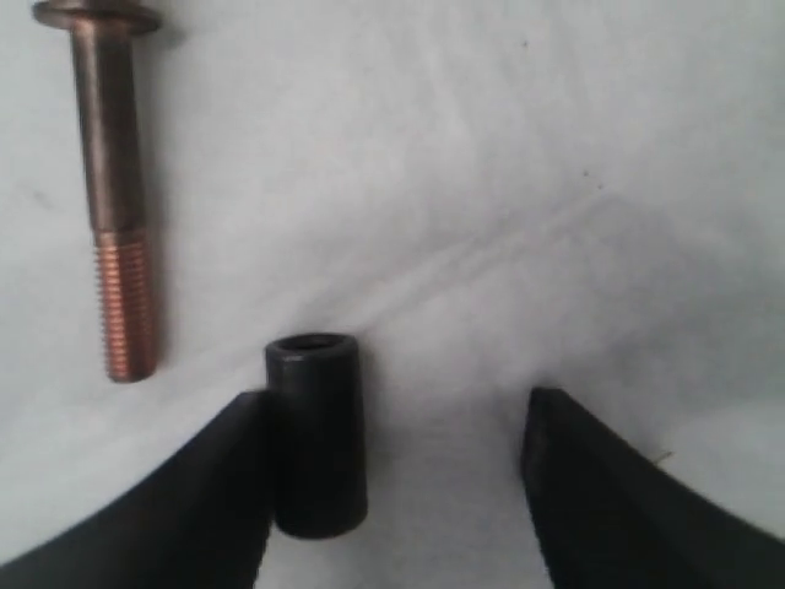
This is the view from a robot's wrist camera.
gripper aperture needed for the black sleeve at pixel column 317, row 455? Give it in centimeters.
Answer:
1.7 cm
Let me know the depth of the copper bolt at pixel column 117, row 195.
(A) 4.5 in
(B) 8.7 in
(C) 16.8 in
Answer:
A
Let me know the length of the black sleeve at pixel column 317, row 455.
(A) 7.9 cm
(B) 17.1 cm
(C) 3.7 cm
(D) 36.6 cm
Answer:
C
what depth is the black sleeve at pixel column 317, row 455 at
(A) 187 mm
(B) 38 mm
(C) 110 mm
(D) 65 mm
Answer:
C
